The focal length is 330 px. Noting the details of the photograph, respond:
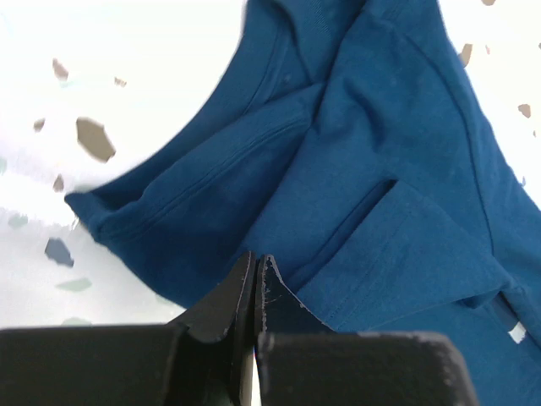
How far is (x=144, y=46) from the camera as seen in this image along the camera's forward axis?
150mm

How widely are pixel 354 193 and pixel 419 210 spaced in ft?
0.153

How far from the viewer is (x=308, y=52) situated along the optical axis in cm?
17.8

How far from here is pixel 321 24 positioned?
0.177 meters

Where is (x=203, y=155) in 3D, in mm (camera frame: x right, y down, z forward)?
(-35, -24, 159)

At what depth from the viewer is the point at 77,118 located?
5.74 inches

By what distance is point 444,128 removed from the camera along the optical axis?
19.9cm

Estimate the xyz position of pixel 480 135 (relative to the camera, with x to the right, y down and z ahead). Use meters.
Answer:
(0.135, -0.046, 0.215)

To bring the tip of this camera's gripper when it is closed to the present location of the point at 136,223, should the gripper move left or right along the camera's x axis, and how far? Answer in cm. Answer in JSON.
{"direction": "left", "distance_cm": 5.6}

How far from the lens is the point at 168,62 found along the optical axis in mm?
155

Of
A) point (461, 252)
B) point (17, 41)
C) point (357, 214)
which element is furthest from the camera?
point (461, 252)

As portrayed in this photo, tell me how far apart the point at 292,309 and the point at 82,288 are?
0.126 meters

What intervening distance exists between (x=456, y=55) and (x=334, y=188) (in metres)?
0.119

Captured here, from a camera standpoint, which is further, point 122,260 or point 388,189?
point 388,189

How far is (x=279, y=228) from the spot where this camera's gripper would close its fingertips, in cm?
2.9

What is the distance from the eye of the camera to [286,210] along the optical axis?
17.3cm

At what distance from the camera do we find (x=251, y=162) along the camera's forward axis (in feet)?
0.562

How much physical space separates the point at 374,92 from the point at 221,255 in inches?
4.91

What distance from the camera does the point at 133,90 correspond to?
0.152 meters

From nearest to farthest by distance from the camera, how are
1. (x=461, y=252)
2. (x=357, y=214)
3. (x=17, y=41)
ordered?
1. (x=17, y=41)
2. (x=357, y=214)
3. (x=461, y=252)

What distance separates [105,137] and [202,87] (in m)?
0.052

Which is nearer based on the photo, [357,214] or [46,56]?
[46,56]

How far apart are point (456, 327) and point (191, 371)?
0.927 ft

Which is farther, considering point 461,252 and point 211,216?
point 461,252

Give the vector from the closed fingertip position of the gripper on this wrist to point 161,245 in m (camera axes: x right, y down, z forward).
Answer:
(-0.048, -0.005, 0.013)

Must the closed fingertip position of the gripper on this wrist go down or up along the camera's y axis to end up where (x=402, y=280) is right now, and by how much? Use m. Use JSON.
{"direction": "down", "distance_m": 0.020}

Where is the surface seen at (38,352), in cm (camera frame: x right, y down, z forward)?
(-2.3, 1.4, 3.2)
